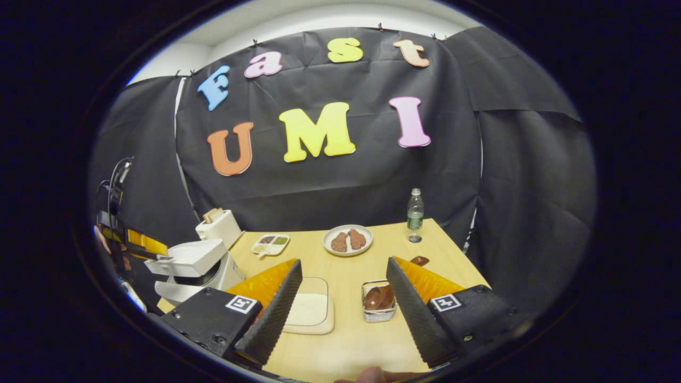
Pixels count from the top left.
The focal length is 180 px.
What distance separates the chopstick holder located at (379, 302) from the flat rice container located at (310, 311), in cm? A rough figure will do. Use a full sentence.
The distance of the chopstick holder located at (379, 302) from the flat rice container located at (310, 311) is about 18 centimeters.
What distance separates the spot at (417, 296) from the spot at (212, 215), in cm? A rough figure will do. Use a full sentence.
The distance of the spot at (417, 296) from the spot at (212, 215) is about 83 centimeters.
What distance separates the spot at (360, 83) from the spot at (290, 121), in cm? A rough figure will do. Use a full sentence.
The distance of the spot at (360, 83) from the spot at (290, 121) is about 43 centimeters.
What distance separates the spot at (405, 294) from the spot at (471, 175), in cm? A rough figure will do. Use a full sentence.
The distance of the spot at (405, 294) from the spot at (471, 175) is about 98 centimeters.
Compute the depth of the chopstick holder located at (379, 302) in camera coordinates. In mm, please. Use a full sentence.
The chopstick holder located at (379, 302) lies at roughly 268 millimeters from the camera.
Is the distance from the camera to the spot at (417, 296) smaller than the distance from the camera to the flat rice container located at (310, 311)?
Yes
